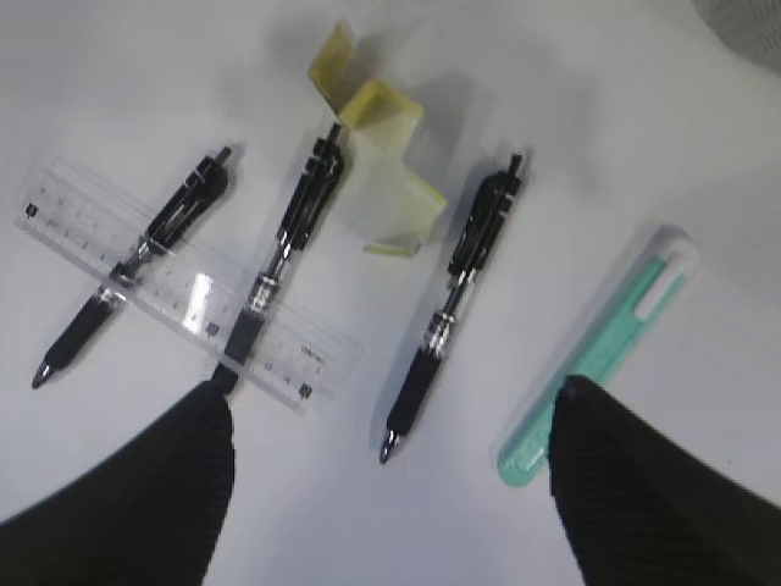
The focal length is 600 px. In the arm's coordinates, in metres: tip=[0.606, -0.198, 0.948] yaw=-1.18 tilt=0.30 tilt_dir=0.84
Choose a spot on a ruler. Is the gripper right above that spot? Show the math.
Ruler: at (75, 213)
Where the gripper would land: (425, 275)
Gap right in the image ≈ -0.166 m
Gap up in the image ≈ 0.026 m
Image right, in the arm's axes = (cos(yaw), sin(yaw)) = (cos(-1.18), sin(-1.18)) = (0.381, -0.925)
Image up, in the arm's axes = (-sin(yaw), cos(yaw)) = (0.925, 0.381)
Move = gap right × image right + gap up × image up = -0.166 × (0.381, -0.925) + 0.026 × (0.925, 0.381) = (-0.039, 0.163) m
New position = tip + move = (0.606, -0.198) + (-0.039, 0.163) = (0.567, -0.035) m
Length of the move = √((-0.039)² + 0.163²) = 0.168 m
Lined up (within 0.02 m)? 0.168 ≥ 0.02, so no
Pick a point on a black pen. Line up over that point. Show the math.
Black pen: at (500, 188)
Where the gripper would land: (425, 275)
Gap right in the image ≈ 0.031 m
Gap up in the image ≈ 0.039 m
Image right, in the arm's axes = (cos(yaw), sin(yaw)) = (cos(-1.18), sin(-1.18)) = (0.381, -0.925)
Image up, in the arm's axes = (-sin(yaw), cos(yaw)) = (0.925, 0.381)
Move = gap right × image right + gap up × image up = 0.031 × (0.381, -0.925) + 0.039 × (0.925, 0.381) = (0.048, -0.014) m
New position = tip + move = (0.606, -0.198) + (0.048, -0.014) = (0.654, -0.212) m
Length of the move = √(0.048² + (-0.014)²) = 0.050 m
Already lined up (within 0.02 m)? 0.050 ≥ 0.02, so no
